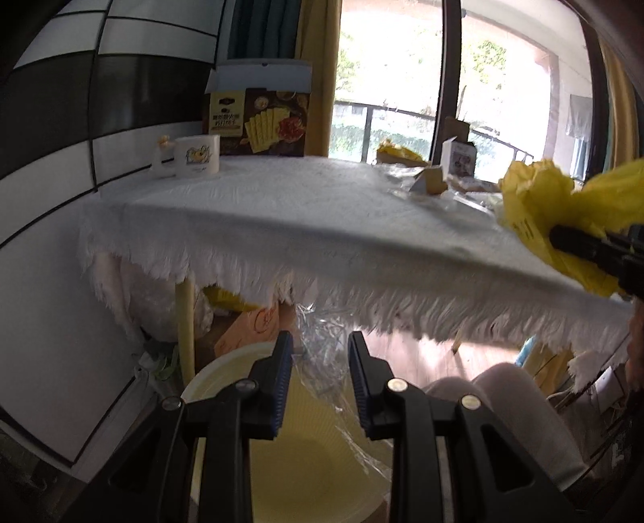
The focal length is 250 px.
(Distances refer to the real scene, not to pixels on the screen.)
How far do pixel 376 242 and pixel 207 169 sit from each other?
37.4cm

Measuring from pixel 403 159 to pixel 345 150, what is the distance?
1935mm

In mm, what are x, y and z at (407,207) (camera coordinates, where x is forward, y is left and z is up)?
(350, -135, 101)

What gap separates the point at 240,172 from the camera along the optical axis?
0.459 m

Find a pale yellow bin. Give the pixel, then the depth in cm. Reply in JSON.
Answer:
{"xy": [226, 366], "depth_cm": 26.0}

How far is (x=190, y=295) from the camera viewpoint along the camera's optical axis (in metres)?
0.482

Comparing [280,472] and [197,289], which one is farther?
[197,289]

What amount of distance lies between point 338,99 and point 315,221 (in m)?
2.468

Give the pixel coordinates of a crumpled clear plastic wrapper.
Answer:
[322,334]

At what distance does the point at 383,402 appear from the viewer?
0.239 ft

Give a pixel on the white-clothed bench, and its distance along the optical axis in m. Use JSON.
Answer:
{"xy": [282, 209], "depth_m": 0.288}

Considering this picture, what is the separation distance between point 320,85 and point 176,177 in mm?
568

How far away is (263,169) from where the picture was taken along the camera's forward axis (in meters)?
0.492

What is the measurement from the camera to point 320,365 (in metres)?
0.135

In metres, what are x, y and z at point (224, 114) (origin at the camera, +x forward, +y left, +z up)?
(0.597, 0.285, 0.487)

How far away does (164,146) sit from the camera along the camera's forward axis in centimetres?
36.7

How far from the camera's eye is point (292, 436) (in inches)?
11.18

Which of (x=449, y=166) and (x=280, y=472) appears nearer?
(x=280, y=472)

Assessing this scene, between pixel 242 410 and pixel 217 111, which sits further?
pixel 217 111

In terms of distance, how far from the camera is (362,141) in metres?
2.181
